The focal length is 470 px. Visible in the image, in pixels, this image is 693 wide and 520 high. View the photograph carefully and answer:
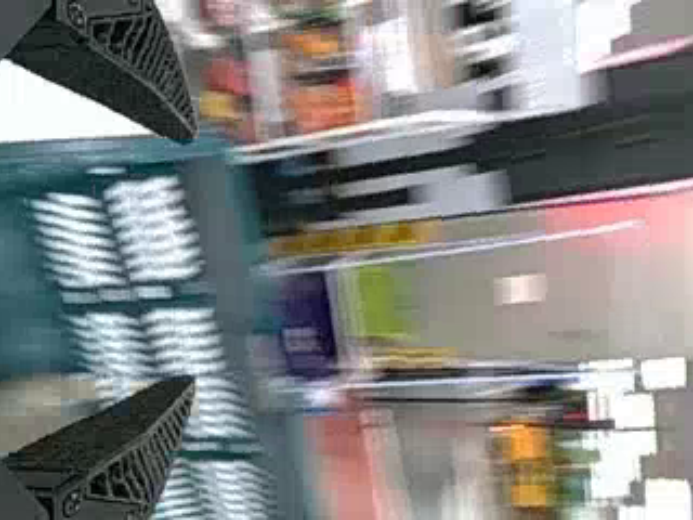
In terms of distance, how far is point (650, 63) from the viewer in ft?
3.836

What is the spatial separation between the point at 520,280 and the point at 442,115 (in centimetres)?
117.9

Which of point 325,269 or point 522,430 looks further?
point 522,430

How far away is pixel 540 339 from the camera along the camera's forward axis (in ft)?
6.802

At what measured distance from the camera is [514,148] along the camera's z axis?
1232 mm

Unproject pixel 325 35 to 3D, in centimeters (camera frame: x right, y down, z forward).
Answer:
(-5.6, -64.2, 134.3)

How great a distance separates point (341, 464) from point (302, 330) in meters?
1.300

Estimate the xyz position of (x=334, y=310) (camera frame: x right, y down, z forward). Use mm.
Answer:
(-47, 224, 2076)

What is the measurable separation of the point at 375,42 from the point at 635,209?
4.248ft

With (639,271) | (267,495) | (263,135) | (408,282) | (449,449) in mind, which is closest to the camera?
(267,495)

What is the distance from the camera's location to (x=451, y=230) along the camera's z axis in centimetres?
213.3

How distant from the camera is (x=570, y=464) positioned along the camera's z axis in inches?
119.00

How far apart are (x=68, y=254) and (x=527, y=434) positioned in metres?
3.259

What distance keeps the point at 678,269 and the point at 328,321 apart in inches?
57.52

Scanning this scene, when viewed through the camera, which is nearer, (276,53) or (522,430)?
(276,53)

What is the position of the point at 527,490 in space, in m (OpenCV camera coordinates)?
(1.258, 1.604, 3.159)

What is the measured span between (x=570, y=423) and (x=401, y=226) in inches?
74.20

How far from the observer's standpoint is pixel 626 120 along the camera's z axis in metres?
1.120

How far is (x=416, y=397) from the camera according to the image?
322.8 cm

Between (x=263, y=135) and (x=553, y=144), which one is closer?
(x=553, y=144)

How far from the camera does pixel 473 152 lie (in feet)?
4.175

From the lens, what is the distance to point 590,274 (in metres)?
1.932

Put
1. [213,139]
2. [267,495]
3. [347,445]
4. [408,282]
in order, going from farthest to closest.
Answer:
1. [347,445]
2. [408,282]
3. [267,495]
4. [213,139]
